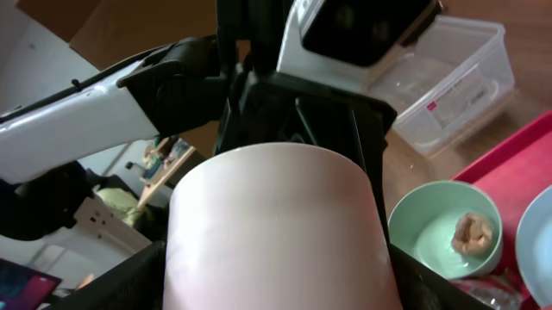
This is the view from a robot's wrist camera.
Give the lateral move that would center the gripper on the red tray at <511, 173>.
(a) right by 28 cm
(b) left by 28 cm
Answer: (a)
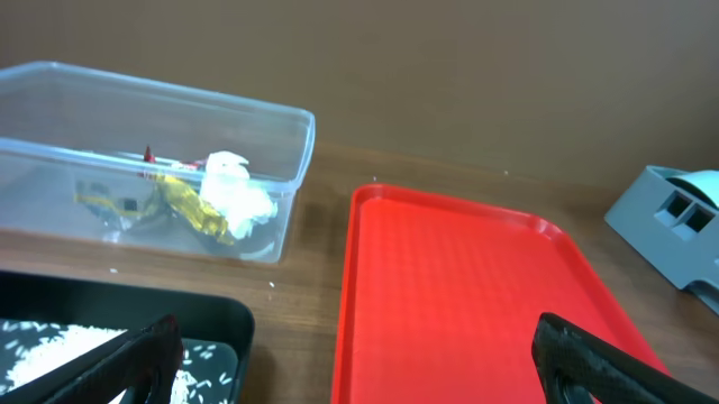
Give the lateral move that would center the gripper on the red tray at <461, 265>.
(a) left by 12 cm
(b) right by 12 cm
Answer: (b)
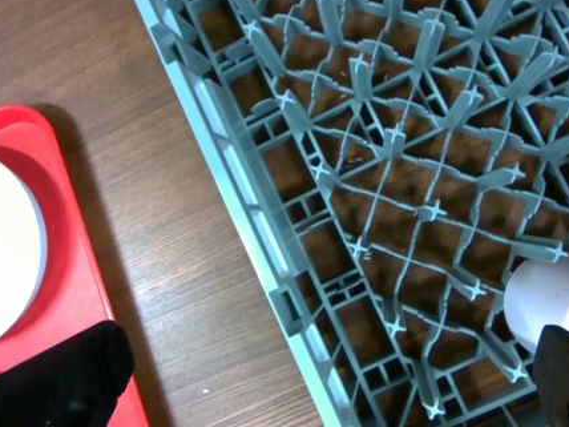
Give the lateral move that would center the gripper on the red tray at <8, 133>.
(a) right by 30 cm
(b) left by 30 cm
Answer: (b)
